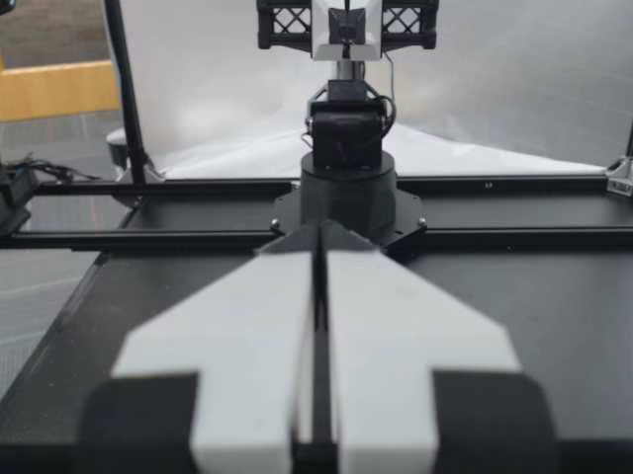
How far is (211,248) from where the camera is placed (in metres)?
0.824

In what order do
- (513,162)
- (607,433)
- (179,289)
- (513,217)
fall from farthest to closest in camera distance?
(513,162) → (513,217) → (179,289) → (607,433)

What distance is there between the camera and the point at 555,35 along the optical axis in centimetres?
98.5

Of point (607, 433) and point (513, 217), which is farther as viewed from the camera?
point (513, 217)

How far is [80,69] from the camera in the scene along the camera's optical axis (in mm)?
2712

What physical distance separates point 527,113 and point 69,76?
222.6 cm

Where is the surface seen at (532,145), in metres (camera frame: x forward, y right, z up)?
(1.078, 0.375, 0.172)

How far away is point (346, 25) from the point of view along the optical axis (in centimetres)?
56.9

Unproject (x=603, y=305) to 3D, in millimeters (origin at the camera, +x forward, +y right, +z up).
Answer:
(688, 317, -65)

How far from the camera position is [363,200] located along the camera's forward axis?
28.19 inches

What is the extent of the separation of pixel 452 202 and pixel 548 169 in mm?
207

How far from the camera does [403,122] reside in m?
1.186

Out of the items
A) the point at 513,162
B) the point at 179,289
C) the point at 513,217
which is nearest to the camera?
the point at 179,289

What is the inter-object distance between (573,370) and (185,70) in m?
0.727

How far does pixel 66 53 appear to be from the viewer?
288.6cm

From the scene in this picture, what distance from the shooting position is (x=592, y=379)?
583mm

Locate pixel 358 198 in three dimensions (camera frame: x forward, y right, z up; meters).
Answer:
(0.713, 0.051, 0.053)

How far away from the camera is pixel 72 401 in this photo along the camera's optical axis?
1.880 ft

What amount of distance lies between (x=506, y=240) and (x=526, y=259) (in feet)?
0.140

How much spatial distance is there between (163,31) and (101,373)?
575 millimetres

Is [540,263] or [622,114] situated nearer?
[540,263]

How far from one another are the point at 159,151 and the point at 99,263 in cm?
30.1

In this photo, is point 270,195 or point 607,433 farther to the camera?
point 270,195
